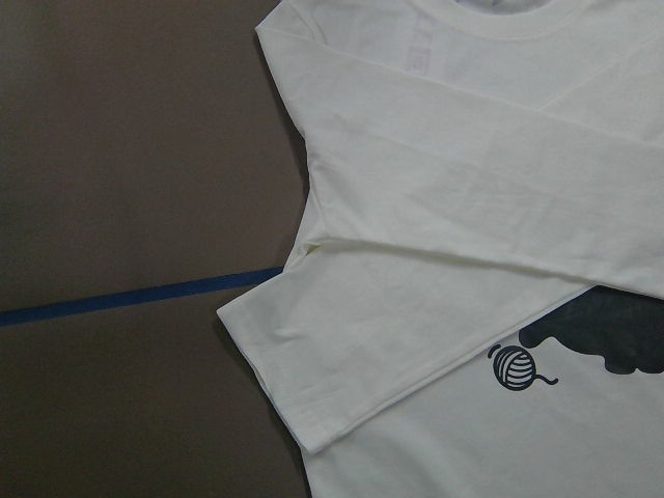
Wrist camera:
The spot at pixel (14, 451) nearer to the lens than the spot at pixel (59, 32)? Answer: Yes
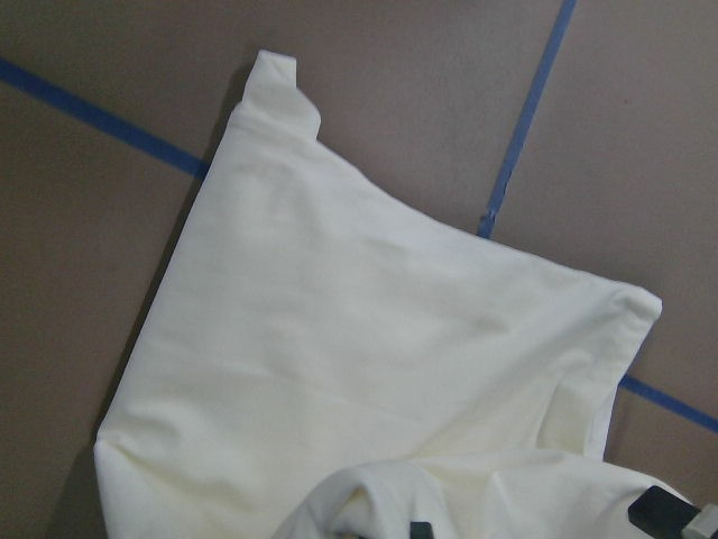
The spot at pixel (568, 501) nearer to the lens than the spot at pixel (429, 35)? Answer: Yes
